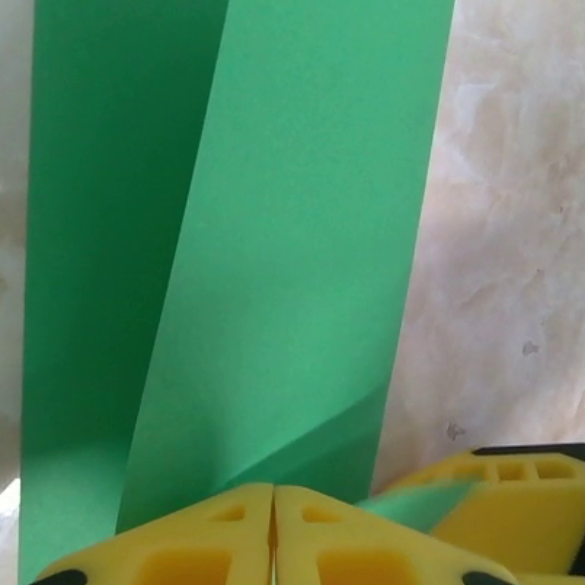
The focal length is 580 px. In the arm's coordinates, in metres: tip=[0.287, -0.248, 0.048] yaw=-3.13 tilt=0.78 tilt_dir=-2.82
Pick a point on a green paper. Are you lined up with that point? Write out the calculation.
Green paper: at (418, 508)
Spot straight below the gripper: (162, 440)
Offset right in the picture: about 0.056 m
Offset up in the picture: about -0.028 m
Picture right, in the arm's axes = (cos(yaw), sin(yaw)) = (cos(-3.13), sin(-3.13)) = (-1.000, -0.012)
Picture up, in the arm's axes = (-sin(yaw), cos(yaw)) = (0.012, -1.000)
Move = offset right * picture right + offset up * picture up = 0.056 * (-1.000, -0.012) + (-0.028) * (0.012, -1.000) = (-0.056, 0.027) m
Goal = tip + move = (0.287, -0.248) + (-0.056, 0.027) = (0.231, -0.221) m
Length of the move = sqrt((-0.056)^2 + 0.027^2) = 0.062 m
Lined up (within 0.02 m)? 0.062 >= 0.02, so no
